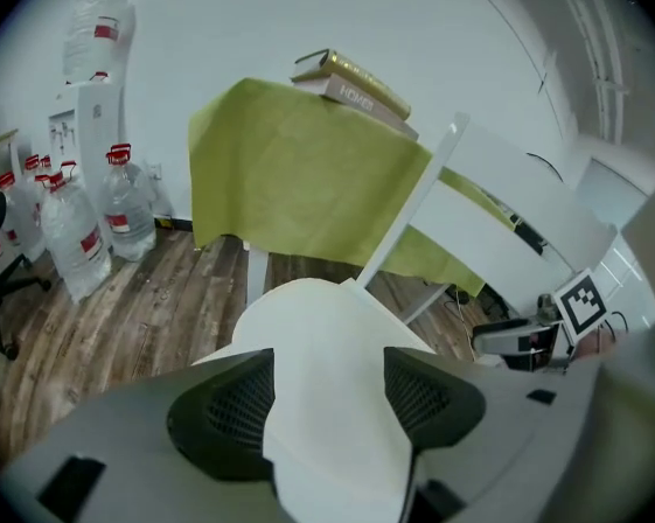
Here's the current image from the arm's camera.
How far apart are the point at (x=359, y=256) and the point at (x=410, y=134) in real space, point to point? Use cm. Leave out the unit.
32.1
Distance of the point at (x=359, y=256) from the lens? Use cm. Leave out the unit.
45.1
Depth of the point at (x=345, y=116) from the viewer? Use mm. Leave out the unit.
238
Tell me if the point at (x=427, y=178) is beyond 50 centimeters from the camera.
No.
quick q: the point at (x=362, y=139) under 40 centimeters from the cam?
Yes.
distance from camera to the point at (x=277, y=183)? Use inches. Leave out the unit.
11.8
